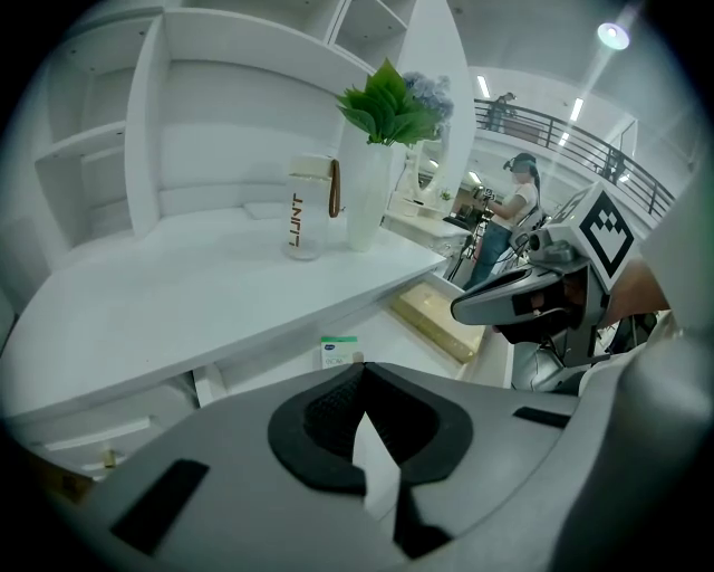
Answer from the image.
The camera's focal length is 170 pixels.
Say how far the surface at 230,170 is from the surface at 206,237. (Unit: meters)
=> 0.360 meters
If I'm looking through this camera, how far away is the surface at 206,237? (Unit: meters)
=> 0.274 meters
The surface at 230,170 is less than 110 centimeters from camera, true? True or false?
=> True
